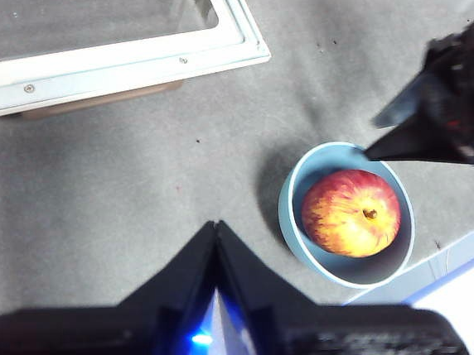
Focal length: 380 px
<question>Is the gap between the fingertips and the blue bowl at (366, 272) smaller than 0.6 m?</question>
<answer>yep</answer>
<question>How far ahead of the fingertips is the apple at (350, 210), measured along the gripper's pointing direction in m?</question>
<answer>0.164 m</answer>
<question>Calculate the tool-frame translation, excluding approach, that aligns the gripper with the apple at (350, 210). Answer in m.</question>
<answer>right: 0.107 m and down: 0.076 m</answer>
